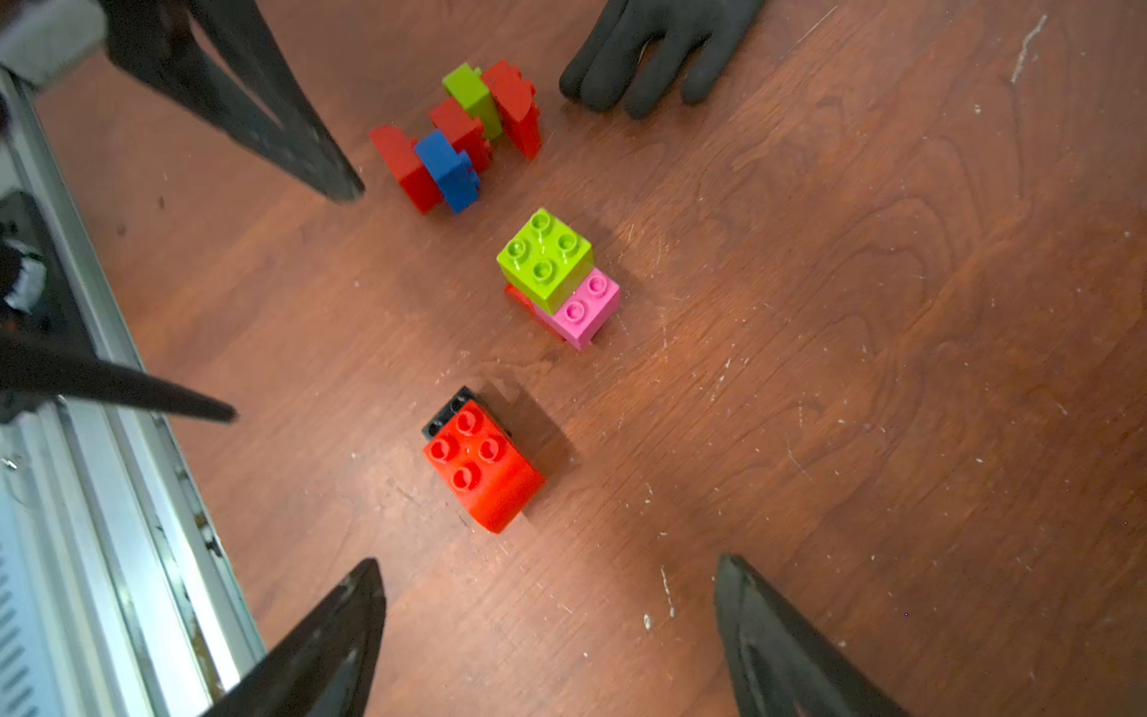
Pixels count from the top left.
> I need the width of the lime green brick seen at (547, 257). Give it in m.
I'd say 0.034 m.
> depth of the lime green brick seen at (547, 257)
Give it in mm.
The lime green brick seen at (547, 257) sits about 176 mm away.
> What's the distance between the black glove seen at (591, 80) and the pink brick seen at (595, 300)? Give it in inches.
5.7 in
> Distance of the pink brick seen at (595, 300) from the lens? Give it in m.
Estimated at 0.187 m.
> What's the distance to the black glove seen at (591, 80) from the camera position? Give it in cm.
Approximately 24.7 cm.
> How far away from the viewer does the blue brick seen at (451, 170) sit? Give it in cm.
Depth: 23.5 cm.
